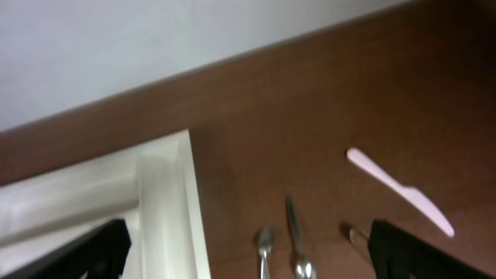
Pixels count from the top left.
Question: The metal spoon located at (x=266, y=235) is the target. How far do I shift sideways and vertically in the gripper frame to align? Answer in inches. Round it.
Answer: right 1in, down 9in

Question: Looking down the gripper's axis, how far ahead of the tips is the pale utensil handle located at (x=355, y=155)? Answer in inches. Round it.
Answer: 12in

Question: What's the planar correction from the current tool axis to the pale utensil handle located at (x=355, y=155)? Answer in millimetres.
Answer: right 179mm, down 126mm

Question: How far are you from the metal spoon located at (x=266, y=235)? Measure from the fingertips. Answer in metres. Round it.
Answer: 0.31m

